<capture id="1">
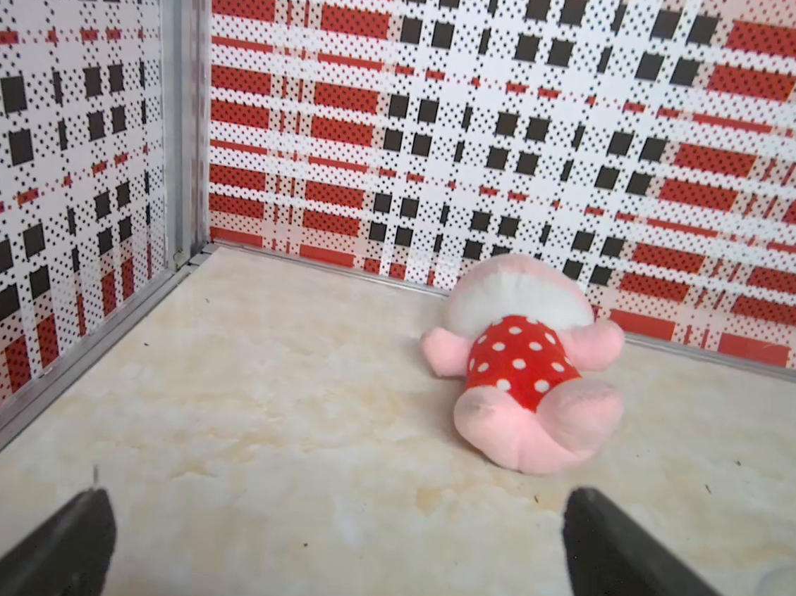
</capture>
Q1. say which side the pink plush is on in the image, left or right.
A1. right

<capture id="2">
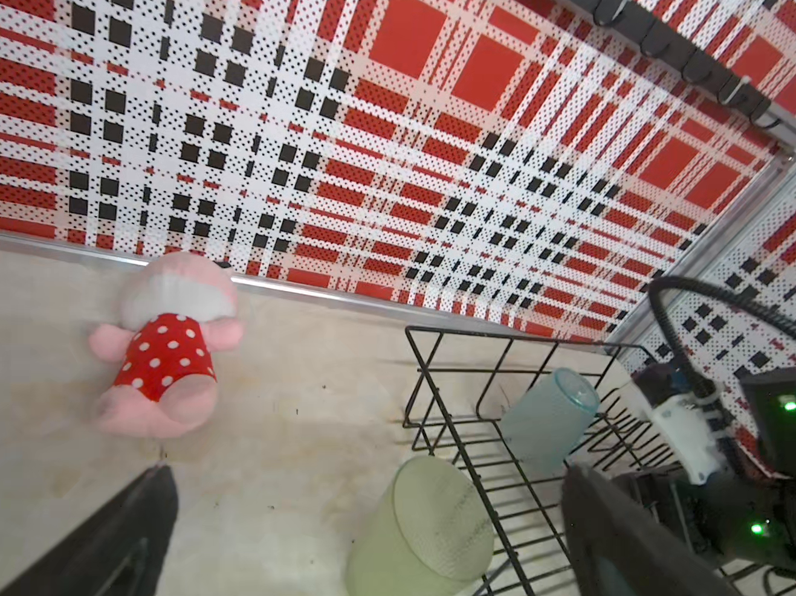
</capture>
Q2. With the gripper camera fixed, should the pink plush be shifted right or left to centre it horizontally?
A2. right

